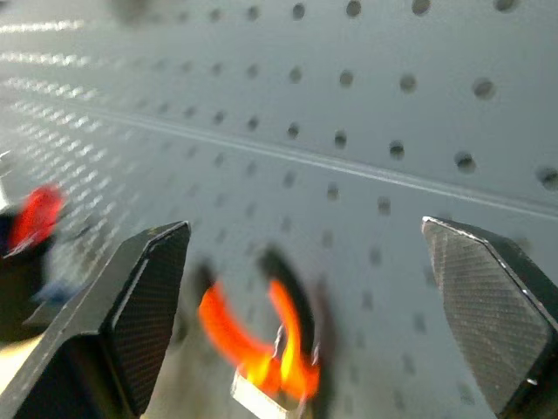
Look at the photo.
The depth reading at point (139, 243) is 7.9 cm.
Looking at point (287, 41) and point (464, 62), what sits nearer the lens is point (464, 62).
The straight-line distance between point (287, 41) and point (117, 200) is 17.9 cm.
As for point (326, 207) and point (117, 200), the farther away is point (117, 200).
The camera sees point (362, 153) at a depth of 13.9 cm.
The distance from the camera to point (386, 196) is 13.8 cm.
